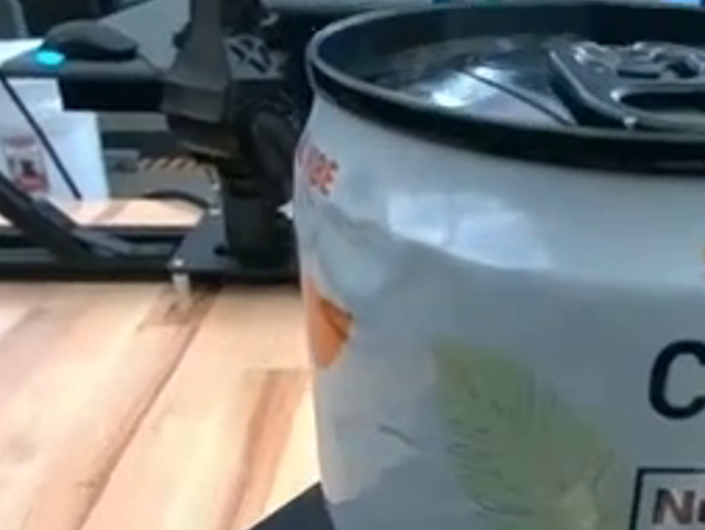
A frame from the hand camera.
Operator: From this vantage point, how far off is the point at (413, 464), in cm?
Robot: about 7.0 cm
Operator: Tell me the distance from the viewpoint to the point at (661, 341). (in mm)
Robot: about 58 mm
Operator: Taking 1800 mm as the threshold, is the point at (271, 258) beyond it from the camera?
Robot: no
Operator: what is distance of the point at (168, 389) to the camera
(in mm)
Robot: about 614 mm
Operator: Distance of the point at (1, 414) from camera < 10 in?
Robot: no
